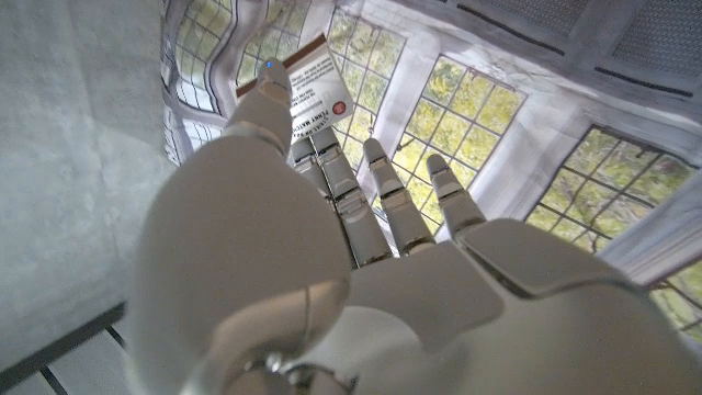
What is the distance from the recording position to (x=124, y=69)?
80.9 centimetres

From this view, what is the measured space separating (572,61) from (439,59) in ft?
0.683

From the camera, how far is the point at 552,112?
1.390 feet

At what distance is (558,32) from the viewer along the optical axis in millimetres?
397

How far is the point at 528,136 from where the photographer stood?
0.440 m

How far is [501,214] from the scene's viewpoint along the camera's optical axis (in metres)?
0.487

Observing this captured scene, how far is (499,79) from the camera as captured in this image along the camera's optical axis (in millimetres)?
426

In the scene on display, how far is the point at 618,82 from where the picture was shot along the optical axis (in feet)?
1.305

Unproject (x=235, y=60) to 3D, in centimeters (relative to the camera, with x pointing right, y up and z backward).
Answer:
(-28.6, 34.1, -63.4)

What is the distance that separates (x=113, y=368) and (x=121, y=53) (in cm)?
116.2

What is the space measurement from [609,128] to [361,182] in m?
0.460

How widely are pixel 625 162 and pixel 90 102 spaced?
4.459 feet

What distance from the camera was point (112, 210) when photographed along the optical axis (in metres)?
0.967

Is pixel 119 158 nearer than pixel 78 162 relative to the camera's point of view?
No

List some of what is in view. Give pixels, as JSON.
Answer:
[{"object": "matchbox", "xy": [313, 93]}]

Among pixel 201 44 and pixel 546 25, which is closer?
pixel 546 25

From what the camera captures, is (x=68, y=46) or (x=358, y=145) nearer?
(x=358, y=145)

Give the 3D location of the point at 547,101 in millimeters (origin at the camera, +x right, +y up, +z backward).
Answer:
(349, 162, -420)
